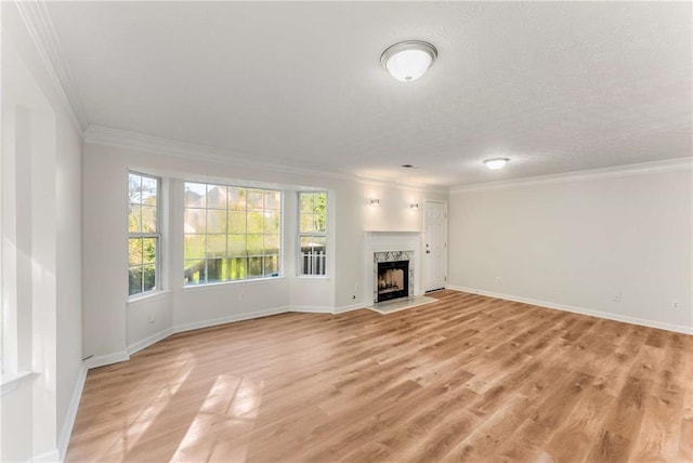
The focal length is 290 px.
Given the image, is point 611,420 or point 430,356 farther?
point 430,356

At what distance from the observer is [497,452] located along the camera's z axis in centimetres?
191

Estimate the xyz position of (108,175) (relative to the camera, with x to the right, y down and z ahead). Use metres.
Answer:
(-2.62, -0.61, 3.15)

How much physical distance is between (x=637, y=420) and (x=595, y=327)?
2652mm

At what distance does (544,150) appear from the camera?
3.80m

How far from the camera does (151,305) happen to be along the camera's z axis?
3672mm

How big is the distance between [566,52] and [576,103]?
91cm

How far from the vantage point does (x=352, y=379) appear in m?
2.83

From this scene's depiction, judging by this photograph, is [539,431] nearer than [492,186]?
Yes

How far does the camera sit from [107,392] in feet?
8.38

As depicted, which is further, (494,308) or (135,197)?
(494,308)

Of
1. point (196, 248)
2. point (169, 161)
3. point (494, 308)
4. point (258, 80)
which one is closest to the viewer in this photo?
point (258, 80)

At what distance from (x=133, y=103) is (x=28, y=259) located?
4.76 feet

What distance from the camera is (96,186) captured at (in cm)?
308

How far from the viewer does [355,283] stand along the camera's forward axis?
5.39 metres

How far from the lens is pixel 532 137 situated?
3279 millimetres

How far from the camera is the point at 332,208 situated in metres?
5.11

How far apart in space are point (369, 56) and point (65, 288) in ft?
9.11

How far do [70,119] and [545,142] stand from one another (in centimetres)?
486

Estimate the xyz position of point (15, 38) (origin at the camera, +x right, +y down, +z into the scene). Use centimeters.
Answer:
(-161, -94, 139)

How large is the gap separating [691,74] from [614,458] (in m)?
2.63

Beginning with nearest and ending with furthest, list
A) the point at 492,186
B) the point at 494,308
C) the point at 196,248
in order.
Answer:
the point at 196,248, the point at 494,308, the point at 492,186

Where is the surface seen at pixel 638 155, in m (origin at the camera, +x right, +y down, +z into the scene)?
(4.08, -1.07, 3.99)
